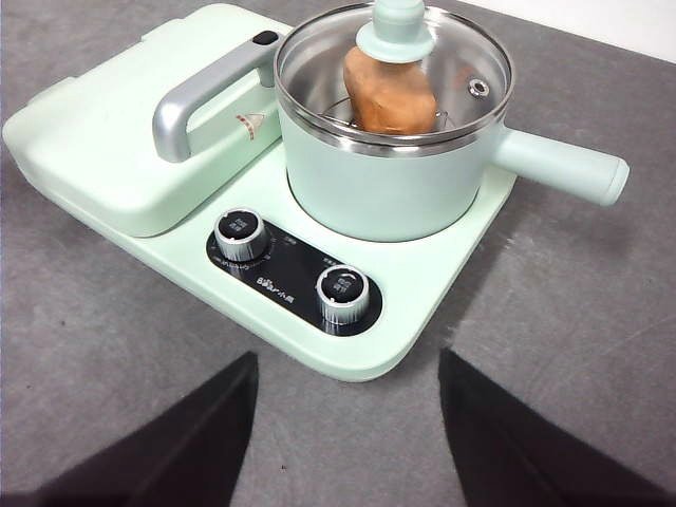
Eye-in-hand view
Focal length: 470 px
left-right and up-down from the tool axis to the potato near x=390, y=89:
right: 3 centimeters; up: 6 centimeters
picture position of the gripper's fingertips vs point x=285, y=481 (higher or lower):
higher
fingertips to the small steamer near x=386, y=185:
19 centimeters
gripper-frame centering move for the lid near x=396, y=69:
right: 3 centimeters; up: 7 centimeters
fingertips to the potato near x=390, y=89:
24 centimeters
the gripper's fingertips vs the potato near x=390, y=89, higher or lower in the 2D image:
lower
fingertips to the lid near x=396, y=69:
24 centimeters
